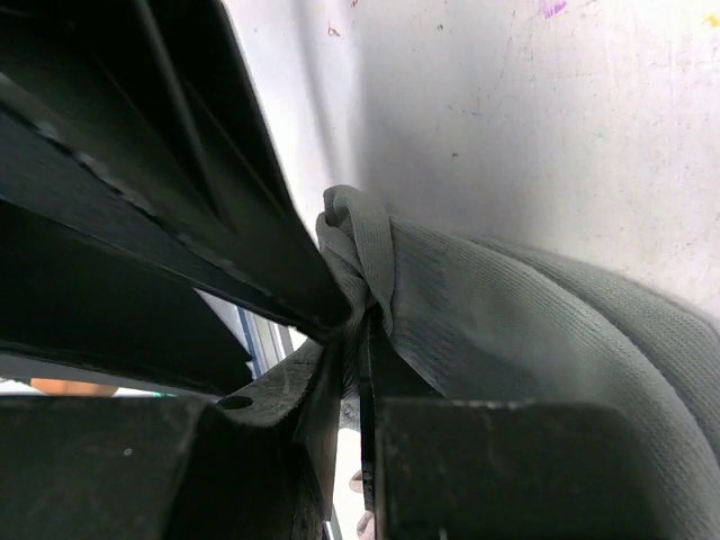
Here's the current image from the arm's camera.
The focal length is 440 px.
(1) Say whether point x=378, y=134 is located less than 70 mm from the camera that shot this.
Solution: No.
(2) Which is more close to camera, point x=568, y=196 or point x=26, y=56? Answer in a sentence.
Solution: Weighing point x=568, y=196 against point x=26, y=56 for camera distance, the nearer is point x=26, y=56.
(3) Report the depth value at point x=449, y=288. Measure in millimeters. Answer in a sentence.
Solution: The estimated depth of point x=449, y=288 from the camera is 119 mm.
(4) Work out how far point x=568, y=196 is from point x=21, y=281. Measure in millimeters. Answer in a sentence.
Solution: The straight-line distance between point x=568, y=196 and point x=21, y=281 is 112 mm.
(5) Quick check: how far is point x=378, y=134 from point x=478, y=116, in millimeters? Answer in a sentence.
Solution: The direct distance between point x=378, y=134 and point x=478, y=116 works out to 41 mm.
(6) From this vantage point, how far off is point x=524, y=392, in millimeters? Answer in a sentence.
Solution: The estimated depth of point x=524, y=392 from the camera is 109 mm.
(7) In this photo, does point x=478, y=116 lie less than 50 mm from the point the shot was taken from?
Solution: No.
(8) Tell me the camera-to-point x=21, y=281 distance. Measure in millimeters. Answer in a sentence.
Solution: Point x=21, y=281 has a depth from the camera of 87 mm.
